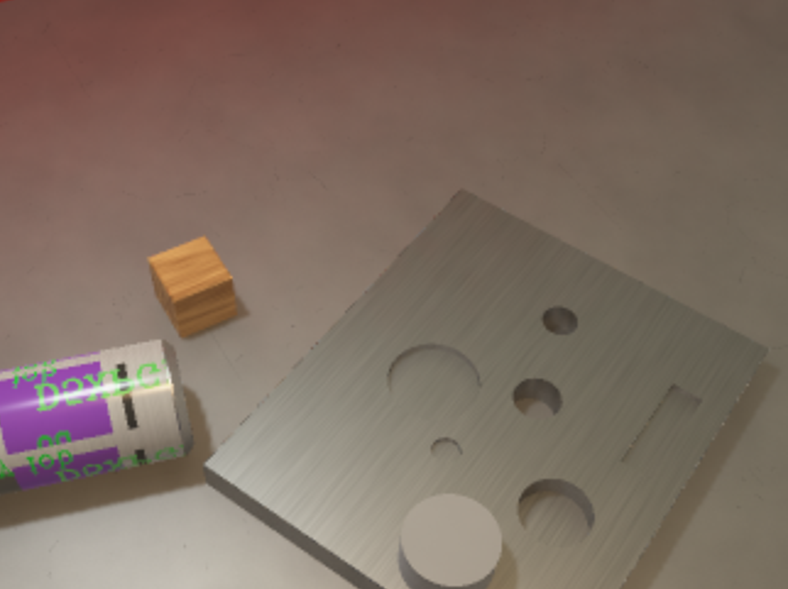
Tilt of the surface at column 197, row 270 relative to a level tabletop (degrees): 0 deg
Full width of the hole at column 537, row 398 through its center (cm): 2 centimeters
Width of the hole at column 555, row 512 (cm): 3 centimeters
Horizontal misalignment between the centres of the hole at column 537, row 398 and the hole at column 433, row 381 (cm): 5 centimeters
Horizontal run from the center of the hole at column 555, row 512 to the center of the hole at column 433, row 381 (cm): 8 centimeters
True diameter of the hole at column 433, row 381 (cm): 4 centimeters
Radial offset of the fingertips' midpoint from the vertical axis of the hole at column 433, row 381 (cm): 22 centimeters
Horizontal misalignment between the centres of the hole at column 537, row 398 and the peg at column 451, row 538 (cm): 9 centimeters
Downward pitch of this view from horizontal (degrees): 51 deg
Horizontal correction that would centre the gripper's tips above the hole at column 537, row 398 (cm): 22 centimeters
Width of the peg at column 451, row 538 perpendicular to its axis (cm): 4 centimeters
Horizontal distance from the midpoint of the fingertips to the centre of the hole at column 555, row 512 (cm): 17 centimeters
